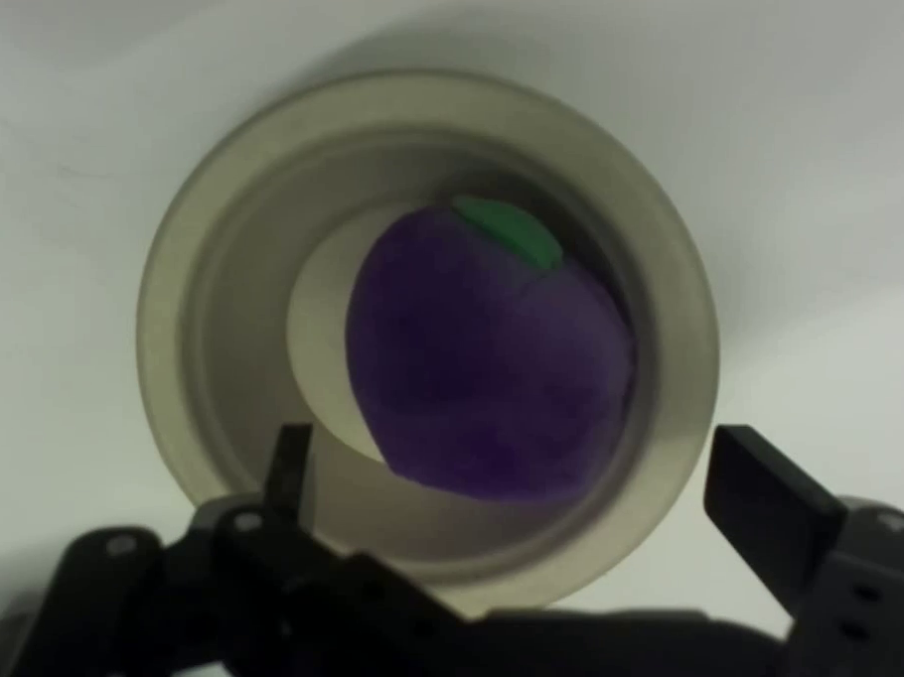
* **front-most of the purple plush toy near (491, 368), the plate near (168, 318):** the purple plush toy
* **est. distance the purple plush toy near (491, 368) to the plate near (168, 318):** 99 mm
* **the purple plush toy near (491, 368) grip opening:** 74 mm
